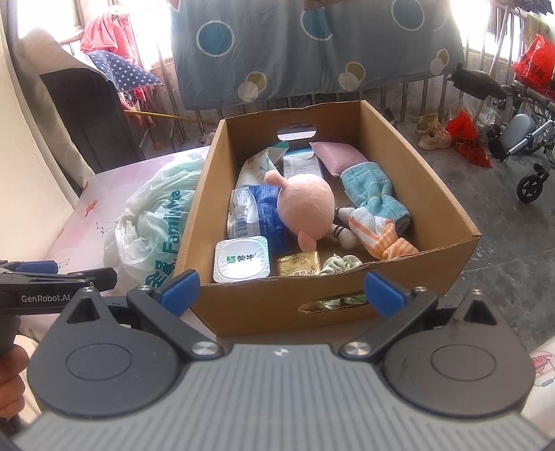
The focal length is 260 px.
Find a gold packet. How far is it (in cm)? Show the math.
Pixel: (298, 262)
Endpoints: (276, 267), (319, 262)
Apparent span = sqrt((319 - 276)**2 + (267 - 262)**2) = 43 px
Physical span ~ 5.3 cm
Distance from the camera = focal length * physical span / apparent span = 260 * 5.3 / 43 = 32.0 cm
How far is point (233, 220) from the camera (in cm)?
36.5
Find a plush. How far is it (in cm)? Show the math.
Pixel: (307, 211)
Endpoints: (278, 216), (333, 193)
Apparent span = sqrt((333 - 278)**2 + (216 - 193)**2) = 60 px
Physical span ~ 7.9 cm
Distance from the camera = focal length * physical span / apparent span = 260 * 7.9 / 60 = 34.2 cm
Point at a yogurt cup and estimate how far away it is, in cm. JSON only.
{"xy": [242, 258], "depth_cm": 29.0}
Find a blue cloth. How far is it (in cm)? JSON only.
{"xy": [374, 194], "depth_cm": 37.3}
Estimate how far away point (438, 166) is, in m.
1.192
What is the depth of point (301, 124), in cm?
50.2
